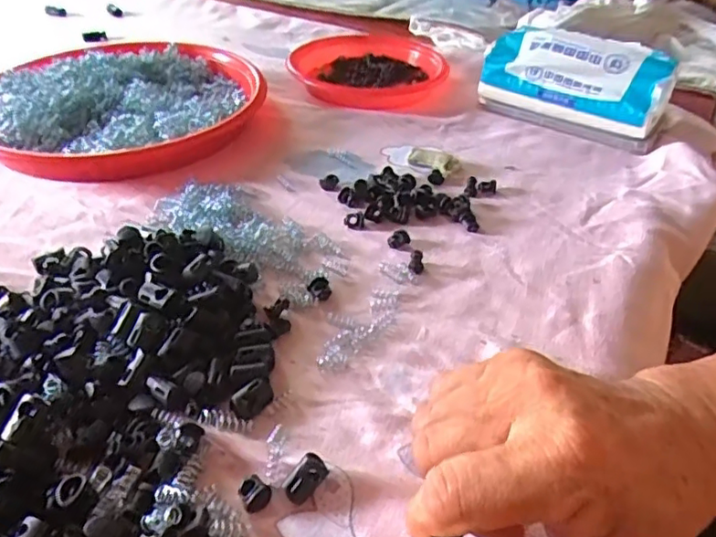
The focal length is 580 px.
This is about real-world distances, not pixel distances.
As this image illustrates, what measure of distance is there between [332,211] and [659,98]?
30.8 cm

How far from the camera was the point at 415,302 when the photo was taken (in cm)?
35.3

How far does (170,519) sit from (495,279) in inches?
9.16

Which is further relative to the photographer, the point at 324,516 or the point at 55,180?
the point at 55,180

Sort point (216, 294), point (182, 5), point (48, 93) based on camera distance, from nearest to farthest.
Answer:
1. point (216, 294)
2. point (48, 93)
3. point (182, 5)

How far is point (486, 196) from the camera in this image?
1.473ft

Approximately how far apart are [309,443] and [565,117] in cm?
42.9

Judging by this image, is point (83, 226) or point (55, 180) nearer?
point (83, 226)

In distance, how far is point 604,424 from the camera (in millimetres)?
189

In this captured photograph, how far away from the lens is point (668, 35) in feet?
2.574

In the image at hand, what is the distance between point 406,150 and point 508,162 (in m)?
0.087

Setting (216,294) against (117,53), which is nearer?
(216,294)

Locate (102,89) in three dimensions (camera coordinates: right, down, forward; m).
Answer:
(-0.227, -0.159, 0.519)

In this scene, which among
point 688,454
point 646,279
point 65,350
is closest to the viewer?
point 688,454

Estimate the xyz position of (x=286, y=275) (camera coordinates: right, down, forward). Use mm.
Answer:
(-45, 4, 365)

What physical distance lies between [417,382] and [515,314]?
0.268 ft

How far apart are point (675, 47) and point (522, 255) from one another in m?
0.557

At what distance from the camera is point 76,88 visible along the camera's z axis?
0.511 m

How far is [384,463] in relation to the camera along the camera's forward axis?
0.869 feet

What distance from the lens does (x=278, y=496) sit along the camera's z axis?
9.86 inches

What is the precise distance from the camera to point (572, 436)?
0.181 metres

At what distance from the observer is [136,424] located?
268 millimetres

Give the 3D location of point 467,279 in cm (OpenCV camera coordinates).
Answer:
(6.9, 0.7, 37.2)
